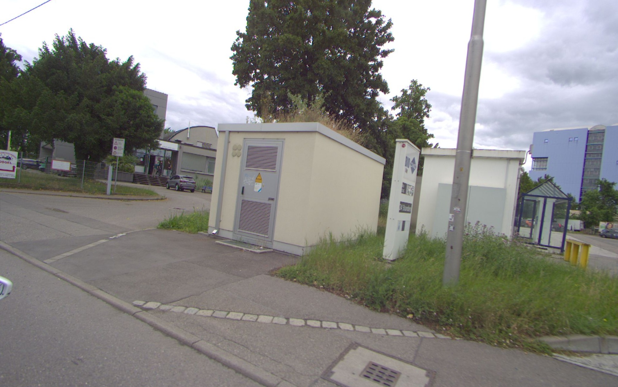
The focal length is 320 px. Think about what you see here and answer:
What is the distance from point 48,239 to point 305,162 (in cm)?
555

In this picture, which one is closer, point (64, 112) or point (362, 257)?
point (362, 257)

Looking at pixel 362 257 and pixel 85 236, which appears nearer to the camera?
pixel 362 257

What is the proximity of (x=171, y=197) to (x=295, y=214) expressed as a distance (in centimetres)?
2082

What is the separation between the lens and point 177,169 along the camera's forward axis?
1570 inches

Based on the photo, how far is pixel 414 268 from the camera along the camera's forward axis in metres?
4.78

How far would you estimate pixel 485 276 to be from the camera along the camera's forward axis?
5.02 m

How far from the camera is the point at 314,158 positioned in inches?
271

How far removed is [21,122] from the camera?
16439 mm

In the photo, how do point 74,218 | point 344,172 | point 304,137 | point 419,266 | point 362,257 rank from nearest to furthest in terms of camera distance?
point 362,257, point 419,266, point 304,137, point 344,172, point 74,218

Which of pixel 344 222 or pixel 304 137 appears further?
pixel 344 222

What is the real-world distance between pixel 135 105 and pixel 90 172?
5.10m

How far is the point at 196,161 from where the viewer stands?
41611mm

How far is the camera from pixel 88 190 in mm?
17050

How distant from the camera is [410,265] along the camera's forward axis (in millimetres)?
5187

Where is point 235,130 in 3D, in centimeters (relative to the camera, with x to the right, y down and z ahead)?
(-190, -173, 802)

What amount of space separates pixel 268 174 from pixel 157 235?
3.16 metres

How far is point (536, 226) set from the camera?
17040mm

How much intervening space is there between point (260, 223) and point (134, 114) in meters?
16.5

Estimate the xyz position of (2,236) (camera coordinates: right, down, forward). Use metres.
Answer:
(-6.25, 0.67, 6.45)

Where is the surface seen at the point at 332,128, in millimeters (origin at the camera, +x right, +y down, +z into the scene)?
(548, -1784, 8043)

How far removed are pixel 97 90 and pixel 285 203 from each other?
17.1m

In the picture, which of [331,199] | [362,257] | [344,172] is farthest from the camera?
[344,172]
